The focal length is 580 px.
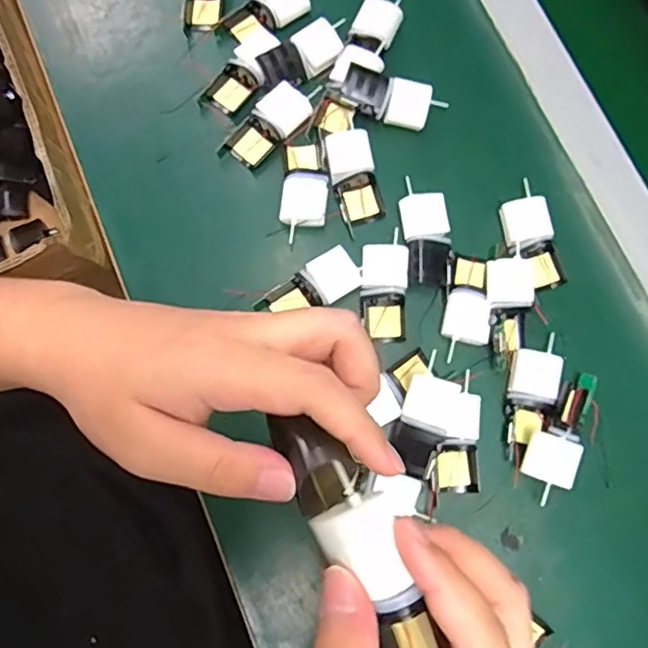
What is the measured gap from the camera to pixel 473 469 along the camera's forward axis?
446 millimetres

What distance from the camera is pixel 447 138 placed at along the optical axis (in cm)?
50.1

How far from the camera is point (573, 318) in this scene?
18.76 inches

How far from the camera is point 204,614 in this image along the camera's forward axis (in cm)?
39.6

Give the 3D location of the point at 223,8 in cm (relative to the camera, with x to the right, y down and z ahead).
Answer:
(-9.3, -29.2, 53.5)

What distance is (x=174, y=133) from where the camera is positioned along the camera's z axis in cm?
49.1

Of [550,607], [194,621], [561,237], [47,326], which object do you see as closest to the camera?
[47,326]

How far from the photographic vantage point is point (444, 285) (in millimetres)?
472

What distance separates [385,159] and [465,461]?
0.848 ft

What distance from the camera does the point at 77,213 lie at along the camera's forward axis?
458 mm

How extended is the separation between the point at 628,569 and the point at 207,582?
0.317m

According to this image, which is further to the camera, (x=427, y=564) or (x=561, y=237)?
(x=561, y=237)

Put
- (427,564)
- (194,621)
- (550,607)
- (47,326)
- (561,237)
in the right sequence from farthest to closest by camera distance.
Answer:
(561,237), (550,607), (194,621), (47,326), (427,564)

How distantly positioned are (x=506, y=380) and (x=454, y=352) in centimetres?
4.4

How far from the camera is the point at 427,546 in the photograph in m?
0.206

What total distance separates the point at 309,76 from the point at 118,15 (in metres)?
0.185

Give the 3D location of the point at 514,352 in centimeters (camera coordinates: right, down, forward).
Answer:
(15.0, 2.3, 45.5)

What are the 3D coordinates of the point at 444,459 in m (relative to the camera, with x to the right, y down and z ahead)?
(0.093, 0.105, 0.447)

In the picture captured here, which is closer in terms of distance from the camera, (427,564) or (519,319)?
(427,564)

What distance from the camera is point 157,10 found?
1.725ft

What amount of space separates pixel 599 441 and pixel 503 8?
1.332 feet

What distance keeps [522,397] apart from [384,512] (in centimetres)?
26.2

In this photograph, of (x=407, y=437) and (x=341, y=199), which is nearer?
(x=407, y=437)
